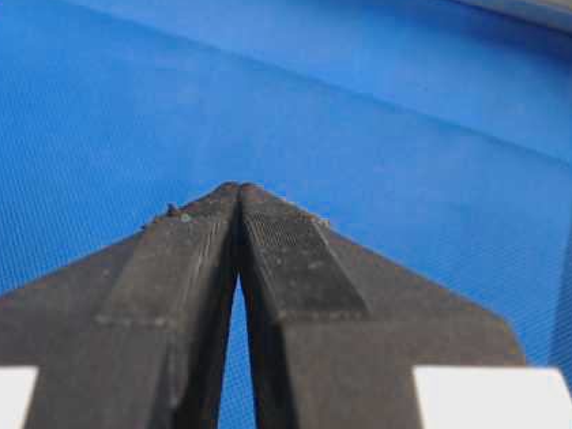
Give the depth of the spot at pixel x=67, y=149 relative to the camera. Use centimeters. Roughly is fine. 26 cm
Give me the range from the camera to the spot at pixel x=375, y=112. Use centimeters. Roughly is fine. 28 cm
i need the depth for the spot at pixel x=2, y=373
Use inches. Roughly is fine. 3 in
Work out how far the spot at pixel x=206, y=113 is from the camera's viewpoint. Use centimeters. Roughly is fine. 27 cm
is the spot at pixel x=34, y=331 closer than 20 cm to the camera yep
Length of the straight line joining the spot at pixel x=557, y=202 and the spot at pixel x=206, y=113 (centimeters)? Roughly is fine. 11 cm
